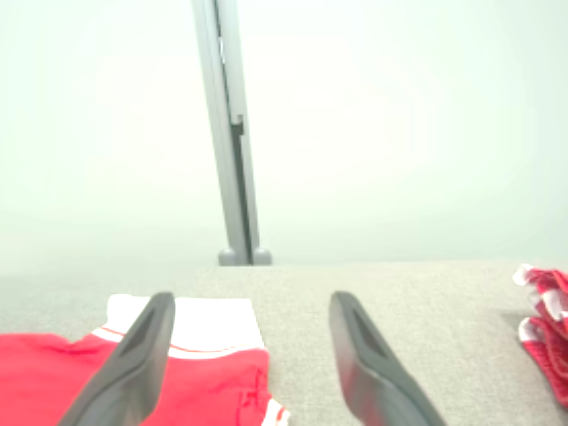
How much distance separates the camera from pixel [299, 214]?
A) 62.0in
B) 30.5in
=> B)
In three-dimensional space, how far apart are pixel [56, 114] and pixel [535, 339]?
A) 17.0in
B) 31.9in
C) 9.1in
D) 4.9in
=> B)
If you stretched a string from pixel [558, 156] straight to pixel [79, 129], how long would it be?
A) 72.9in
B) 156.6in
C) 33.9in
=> C)
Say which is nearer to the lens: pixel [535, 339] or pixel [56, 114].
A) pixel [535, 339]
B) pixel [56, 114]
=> A)
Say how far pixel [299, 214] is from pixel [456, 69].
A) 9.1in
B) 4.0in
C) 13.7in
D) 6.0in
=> C)
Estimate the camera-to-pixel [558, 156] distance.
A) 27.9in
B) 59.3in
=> A)
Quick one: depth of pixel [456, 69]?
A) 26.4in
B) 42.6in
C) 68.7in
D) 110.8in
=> A)
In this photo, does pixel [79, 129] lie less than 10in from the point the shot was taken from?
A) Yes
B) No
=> B)
